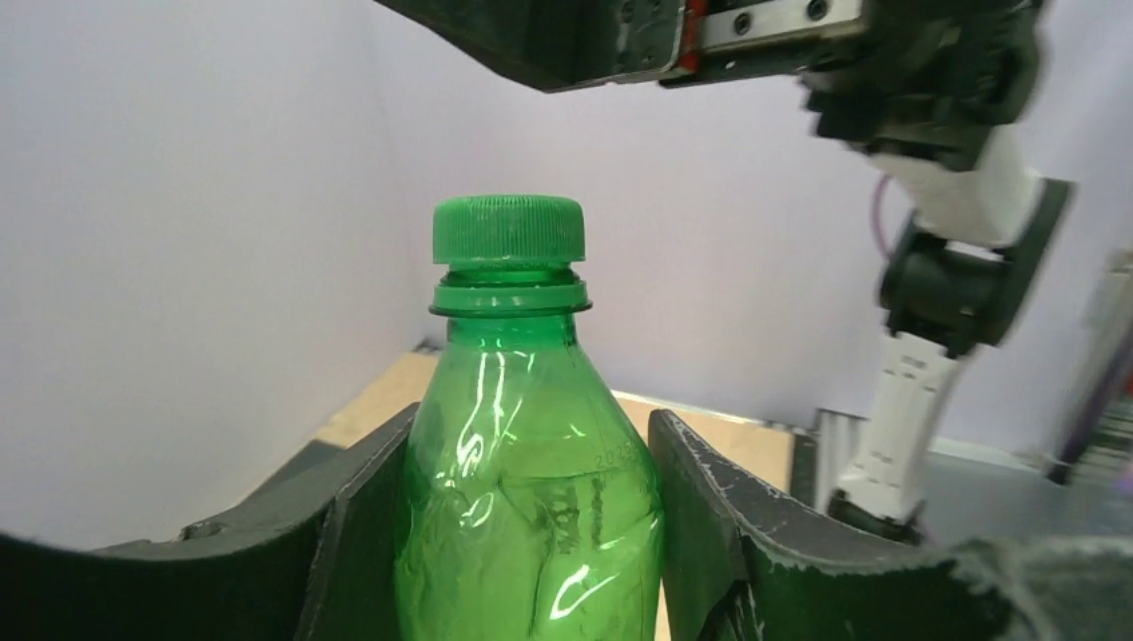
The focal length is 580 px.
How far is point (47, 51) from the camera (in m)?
0.491
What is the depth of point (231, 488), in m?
0.767
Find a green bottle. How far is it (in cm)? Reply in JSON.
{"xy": [528, 534], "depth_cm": 9.8}
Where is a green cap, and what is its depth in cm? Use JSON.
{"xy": [508, 230], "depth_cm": 10.4}
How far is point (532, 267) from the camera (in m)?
0.108
